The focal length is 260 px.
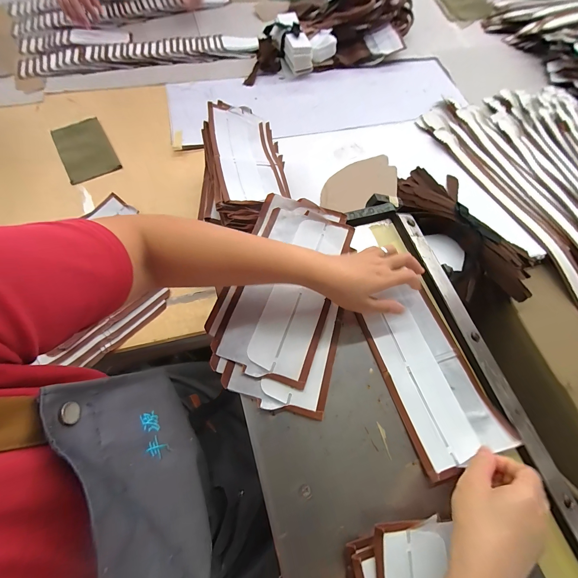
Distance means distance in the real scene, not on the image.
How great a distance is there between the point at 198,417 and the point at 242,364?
0.136 meters

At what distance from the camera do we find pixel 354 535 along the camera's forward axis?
0.867ft

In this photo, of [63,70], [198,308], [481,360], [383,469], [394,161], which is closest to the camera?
[383,469]

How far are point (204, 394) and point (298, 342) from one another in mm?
222

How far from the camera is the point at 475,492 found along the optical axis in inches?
9.32

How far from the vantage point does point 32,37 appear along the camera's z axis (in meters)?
0.803

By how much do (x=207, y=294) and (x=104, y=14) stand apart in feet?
3.480

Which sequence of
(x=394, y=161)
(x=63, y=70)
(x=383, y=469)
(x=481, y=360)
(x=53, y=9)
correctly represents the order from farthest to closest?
1. (x=53, y=9)
2. (x=63, y=70)
3. (x=394, y=161)
4. (x=481, y=360)
5. (x=383, y=469)

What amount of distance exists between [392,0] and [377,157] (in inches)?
20.02

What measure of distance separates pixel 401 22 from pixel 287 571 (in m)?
1.267

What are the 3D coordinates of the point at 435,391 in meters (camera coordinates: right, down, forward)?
(0.176, 0.123, 0.316)

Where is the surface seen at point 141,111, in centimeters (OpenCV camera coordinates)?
(-39.5, -47.6, 70.8)

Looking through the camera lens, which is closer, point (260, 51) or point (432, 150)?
point (432, 150)

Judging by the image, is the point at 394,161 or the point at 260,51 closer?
the point at 394,161

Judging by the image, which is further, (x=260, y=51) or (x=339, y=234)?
(x=260, y=51)

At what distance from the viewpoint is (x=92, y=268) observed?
0.669 feet

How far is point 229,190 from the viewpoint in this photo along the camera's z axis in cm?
45.3

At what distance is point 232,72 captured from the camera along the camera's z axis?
804 millimetres

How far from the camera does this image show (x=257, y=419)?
300 mm

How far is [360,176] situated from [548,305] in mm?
458

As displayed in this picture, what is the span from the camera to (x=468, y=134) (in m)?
0.674

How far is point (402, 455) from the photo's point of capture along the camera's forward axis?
0.293 metres

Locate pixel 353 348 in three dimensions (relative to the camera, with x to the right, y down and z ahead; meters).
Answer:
(0.081, 0.075, 0.334)
